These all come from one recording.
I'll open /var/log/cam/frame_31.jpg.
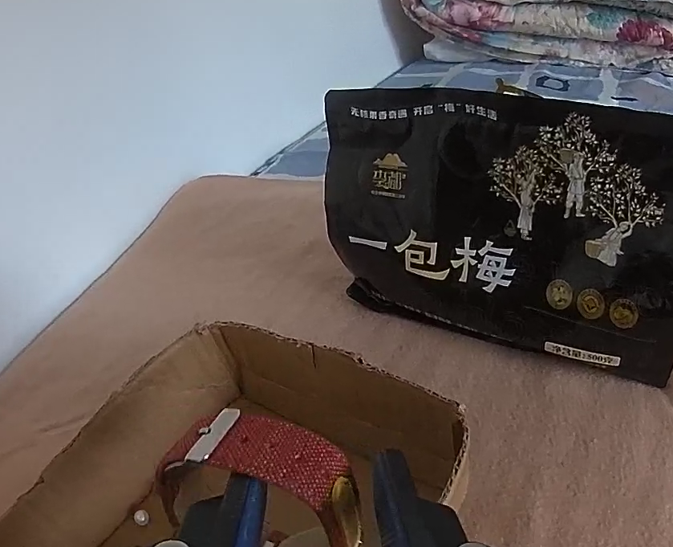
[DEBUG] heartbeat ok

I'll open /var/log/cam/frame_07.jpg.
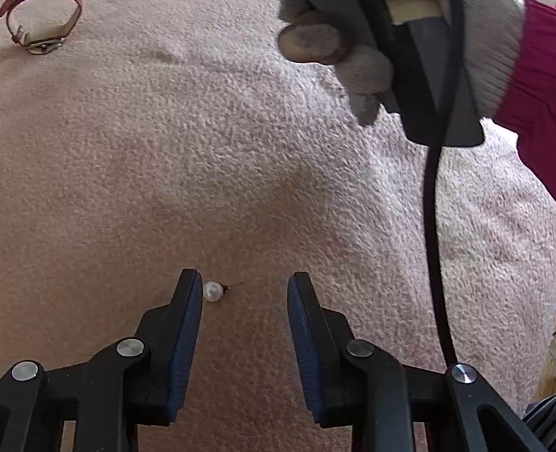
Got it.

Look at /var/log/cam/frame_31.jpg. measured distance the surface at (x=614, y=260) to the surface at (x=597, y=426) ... 89mm
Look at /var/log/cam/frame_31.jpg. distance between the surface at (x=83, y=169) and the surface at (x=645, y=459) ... 541mm
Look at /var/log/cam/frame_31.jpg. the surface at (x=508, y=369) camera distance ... 279mm
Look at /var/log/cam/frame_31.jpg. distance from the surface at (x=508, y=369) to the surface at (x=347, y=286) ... 145mm
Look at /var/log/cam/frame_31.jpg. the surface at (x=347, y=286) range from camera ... 379mm
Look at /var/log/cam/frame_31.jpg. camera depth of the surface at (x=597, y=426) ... 232mm
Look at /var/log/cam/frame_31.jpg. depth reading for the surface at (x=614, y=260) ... 231mm
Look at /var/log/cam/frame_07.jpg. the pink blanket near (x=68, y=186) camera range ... 148mm
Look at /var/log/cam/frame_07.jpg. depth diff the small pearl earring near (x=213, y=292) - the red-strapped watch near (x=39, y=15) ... -65mm
